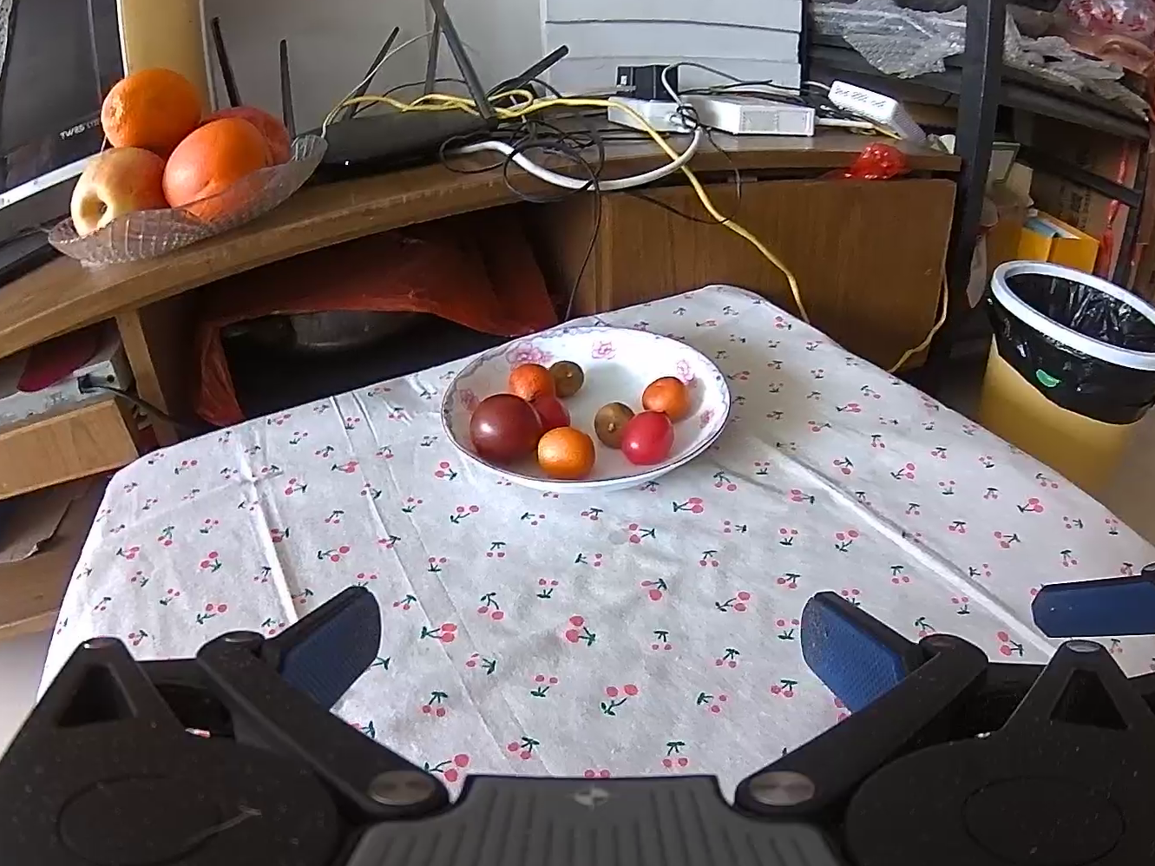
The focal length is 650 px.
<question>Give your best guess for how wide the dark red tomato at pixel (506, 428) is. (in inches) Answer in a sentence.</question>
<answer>The dark red tomato at pixel (506, 428) is roughly 1.6 in across.</answer>
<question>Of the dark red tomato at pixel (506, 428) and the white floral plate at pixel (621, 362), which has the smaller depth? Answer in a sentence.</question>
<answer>Of the dark red tomato at pixel (506, 428) and the white floral plate at pixel (621, 362), the one in front from the camera's view is the dark red tomato.</answer>
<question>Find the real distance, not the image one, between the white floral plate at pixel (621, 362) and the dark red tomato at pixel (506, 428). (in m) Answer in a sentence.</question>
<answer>Measured point to point, the white floral plate at pixel (621, 362) and the dark red tomato at pixel (506, 428) are 0.134 m apart.</answer>
